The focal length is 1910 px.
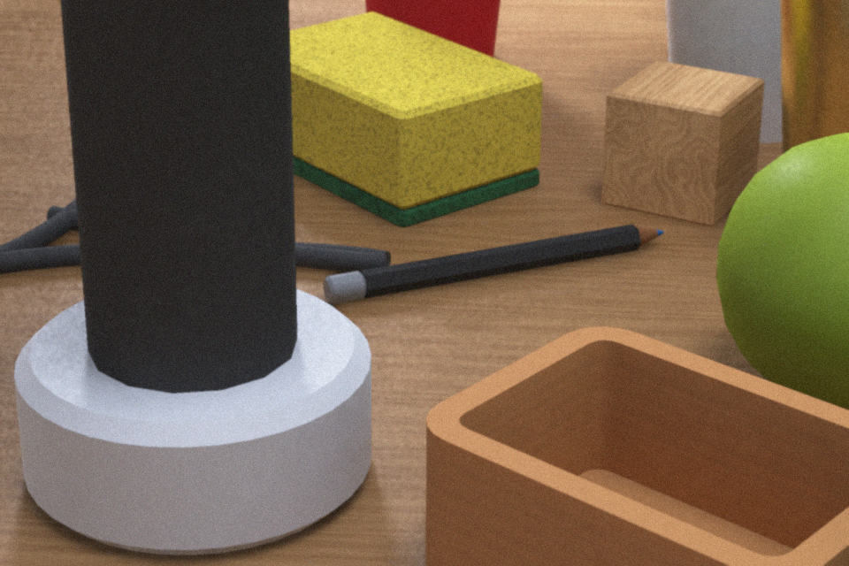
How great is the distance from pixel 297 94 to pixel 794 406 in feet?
0.861

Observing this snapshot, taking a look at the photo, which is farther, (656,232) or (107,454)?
(656,232)

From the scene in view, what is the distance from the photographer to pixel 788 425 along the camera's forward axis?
0.430m

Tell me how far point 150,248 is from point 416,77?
0.220 m

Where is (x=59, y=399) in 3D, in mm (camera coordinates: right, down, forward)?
(-83, 27, 438)

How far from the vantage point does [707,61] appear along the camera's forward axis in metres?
0.676

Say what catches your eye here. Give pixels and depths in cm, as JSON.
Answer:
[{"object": "sponge", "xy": [409, 119], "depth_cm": 60.0}, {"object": "cube", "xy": [681, 141], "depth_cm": 61.0}]

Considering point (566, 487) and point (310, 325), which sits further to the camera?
point (310, 325)

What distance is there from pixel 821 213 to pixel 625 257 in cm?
13.0

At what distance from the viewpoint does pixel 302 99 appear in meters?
0.638

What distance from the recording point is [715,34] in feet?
2.195

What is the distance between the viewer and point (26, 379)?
449 millimetres

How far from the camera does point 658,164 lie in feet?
2.025

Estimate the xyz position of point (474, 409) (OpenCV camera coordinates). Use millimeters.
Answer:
(11, 28, 427)

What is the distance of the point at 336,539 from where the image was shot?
449mm

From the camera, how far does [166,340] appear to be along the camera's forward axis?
434 millimetres

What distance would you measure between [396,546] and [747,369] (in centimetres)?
13.1

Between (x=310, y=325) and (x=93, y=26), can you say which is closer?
(x=93, y=26)
